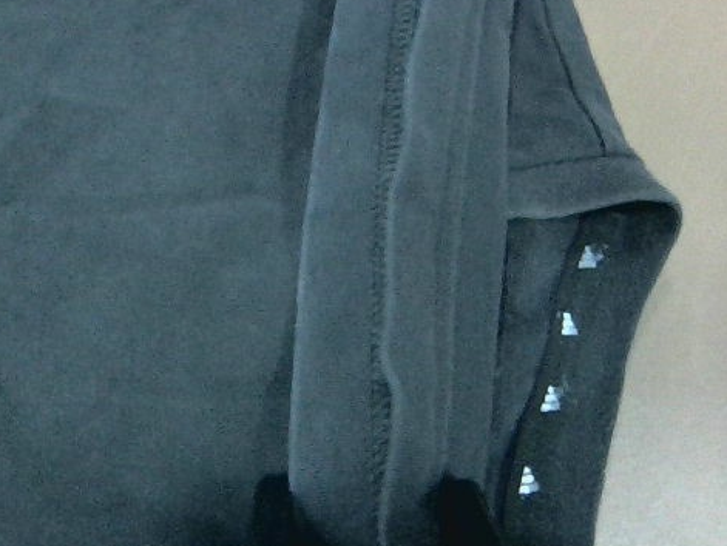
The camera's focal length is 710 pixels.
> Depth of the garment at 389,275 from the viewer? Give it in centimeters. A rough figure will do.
15
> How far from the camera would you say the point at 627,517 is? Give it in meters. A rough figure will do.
0.18
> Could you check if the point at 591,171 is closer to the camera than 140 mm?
no
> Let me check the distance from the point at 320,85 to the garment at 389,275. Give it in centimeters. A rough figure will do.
6
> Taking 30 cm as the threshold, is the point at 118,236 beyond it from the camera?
no
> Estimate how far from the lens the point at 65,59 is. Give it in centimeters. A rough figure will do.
18
